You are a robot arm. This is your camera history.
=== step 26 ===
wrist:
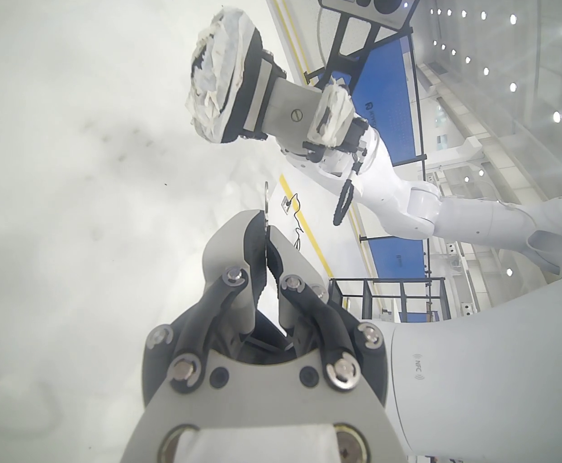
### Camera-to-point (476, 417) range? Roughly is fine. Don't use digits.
two hundred seventy-seven millimetres

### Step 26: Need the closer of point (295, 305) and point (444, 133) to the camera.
point (295, 305)

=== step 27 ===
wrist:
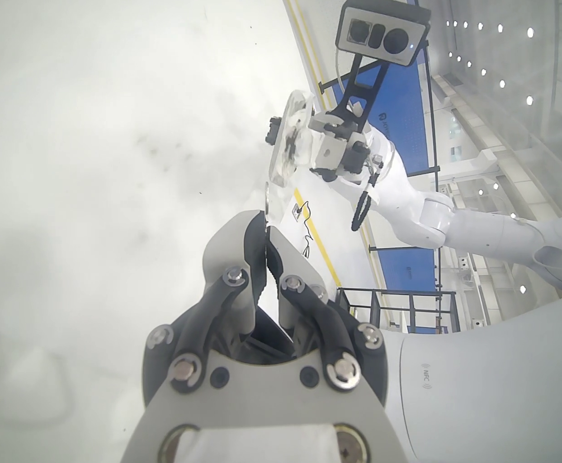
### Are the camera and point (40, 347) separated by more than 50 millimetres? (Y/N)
Y

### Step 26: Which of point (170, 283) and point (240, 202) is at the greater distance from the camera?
point (240, 202)

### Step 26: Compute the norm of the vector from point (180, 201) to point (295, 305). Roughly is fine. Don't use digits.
one hundred eighty-one millimetres

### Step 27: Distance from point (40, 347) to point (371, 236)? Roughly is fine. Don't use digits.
four thousand two hundred seventy-eight millimetres

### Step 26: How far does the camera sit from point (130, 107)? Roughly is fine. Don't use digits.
one hundred seventy-six millimetres

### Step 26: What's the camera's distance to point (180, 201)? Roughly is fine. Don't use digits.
two hundred fifteen millimetres

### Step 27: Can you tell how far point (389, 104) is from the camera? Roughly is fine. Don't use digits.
two thousand four hundred ninety-eight millimetres

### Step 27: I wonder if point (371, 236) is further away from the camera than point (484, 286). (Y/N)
N

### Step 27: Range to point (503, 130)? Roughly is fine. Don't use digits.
four thousand four hundred six millimetres

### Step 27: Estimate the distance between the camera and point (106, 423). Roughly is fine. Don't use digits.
one hundred thirty-eight millimetres

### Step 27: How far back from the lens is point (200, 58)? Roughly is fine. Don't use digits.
two hundred thirty-nine millimetres

